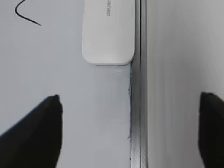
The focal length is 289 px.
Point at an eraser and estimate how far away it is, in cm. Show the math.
Pixel: (110, 17)
Opposite edges: (83, 14), (135, 14)
Apparent size = 135 - 83 = 52 px
True size ~ 6.4 cm
Depth = focal length * true size / apparent size = 289 * 6.4 / 52 = 35.6 cm
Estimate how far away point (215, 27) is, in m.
0.356
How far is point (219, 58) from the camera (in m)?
0.341
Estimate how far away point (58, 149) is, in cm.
11.3
